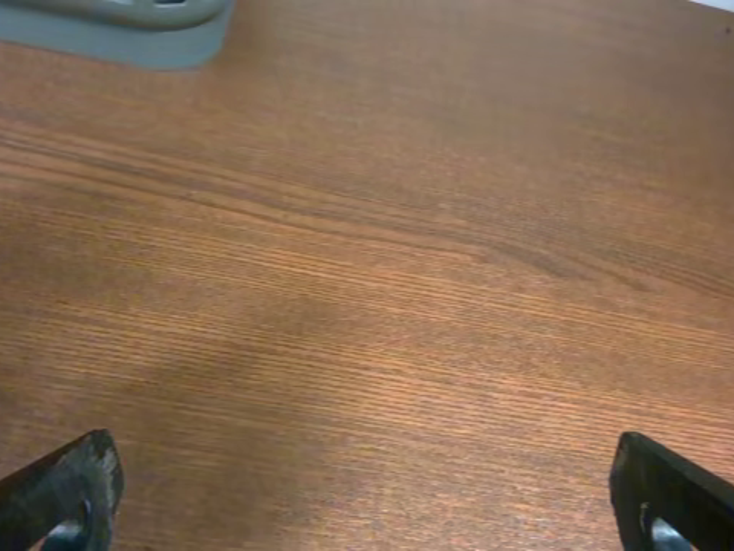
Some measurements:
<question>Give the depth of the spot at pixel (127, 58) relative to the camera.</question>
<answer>Approx. 29.7 cm</answer>
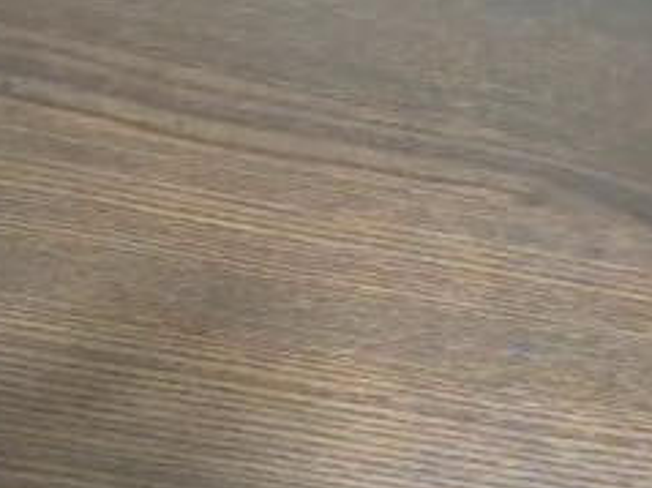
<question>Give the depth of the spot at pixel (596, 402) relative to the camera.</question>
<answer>Approx. 23.5 cm</answer>
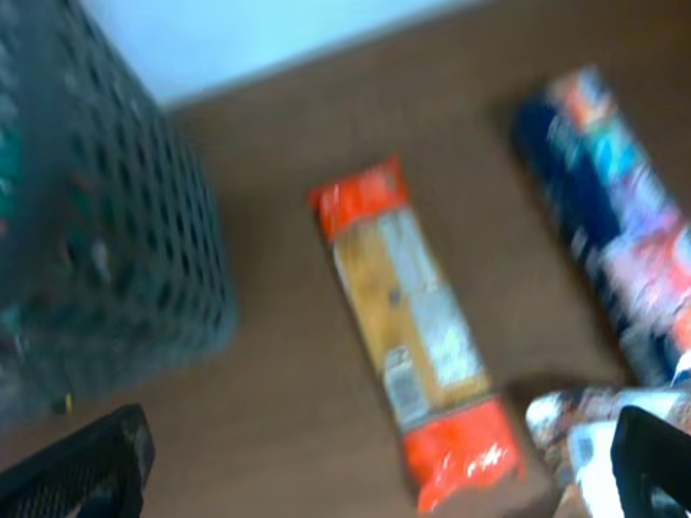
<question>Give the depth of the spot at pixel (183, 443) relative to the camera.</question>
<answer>Approx. 44.2 cm</answer>
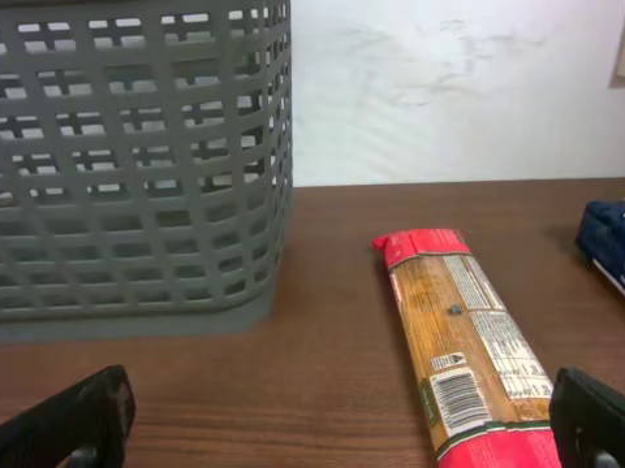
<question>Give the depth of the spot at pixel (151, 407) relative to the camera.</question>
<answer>Approx. 30.7 cm</answer>
